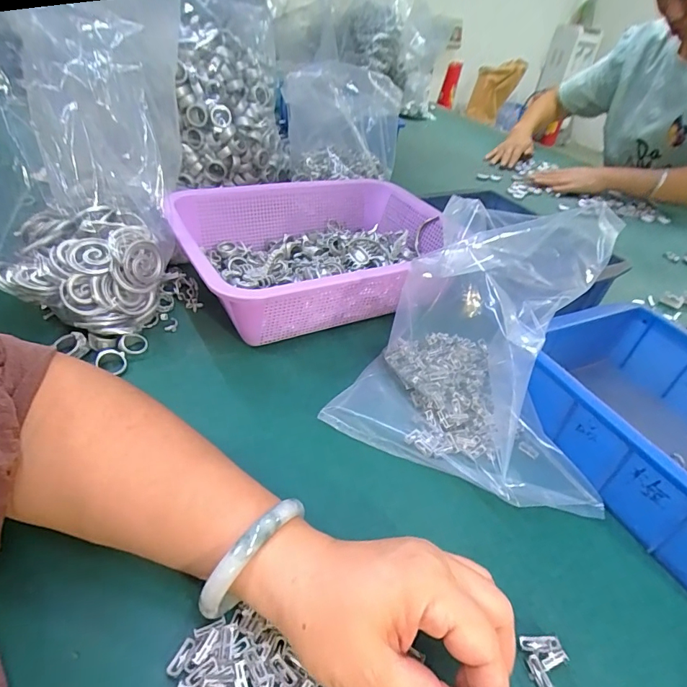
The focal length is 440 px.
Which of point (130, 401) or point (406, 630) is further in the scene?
point (130, 401)

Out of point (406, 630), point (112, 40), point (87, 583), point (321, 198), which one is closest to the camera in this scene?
point (406, 630)

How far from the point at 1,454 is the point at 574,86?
1.317 metres

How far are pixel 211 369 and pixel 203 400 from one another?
0.036 meters

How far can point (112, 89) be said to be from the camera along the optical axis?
1.064ft

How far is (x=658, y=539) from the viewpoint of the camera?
0.290 metres

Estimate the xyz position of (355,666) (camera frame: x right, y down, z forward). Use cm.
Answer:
(0.5, 13.1, 17.5)

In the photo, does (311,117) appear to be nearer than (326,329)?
No

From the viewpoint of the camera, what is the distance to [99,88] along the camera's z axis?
315 millimetres

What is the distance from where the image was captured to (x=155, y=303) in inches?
15.80

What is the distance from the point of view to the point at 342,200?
572mm

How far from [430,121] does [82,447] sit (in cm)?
132.0

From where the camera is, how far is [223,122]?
53.0 cm

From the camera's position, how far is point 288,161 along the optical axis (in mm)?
663

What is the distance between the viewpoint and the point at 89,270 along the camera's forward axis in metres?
0.363

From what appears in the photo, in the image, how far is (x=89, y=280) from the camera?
0.361 m

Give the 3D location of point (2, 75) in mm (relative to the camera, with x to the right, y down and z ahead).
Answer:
(-225, -177, 291)

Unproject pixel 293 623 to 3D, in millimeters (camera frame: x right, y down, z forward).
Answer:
(-21, 121, 187)

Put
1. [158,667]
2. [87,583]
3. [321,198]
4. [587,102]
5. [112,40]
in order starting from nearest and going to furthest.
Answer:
[158,667], [87,583], [112,40], [321,198], [587,102]

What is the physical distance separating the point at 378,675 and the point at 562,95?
51.01 inches

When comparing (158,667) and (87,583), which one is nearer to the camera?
(158,667)

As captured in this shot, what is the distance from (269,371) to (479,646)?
26.2 cm

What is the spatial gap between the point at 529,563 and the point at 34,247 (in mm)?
470
